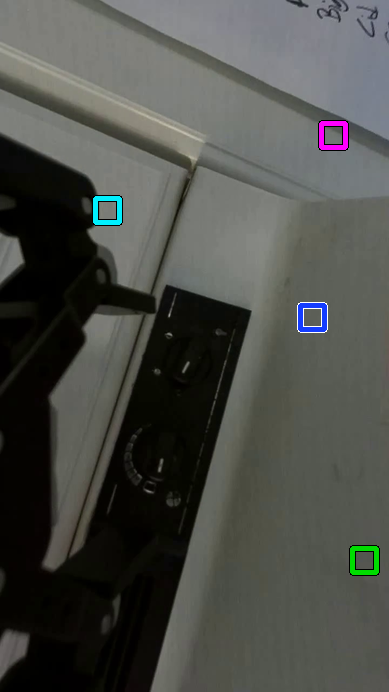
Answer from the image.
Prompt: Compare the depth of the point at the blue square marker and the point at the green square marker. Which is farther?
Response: point at the blue square marker

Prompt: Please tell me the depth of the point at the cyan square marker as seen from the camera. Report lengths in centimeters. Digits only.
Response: 22.9

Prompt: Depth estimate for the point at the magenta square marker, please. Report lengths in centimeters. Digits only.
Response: 27.5

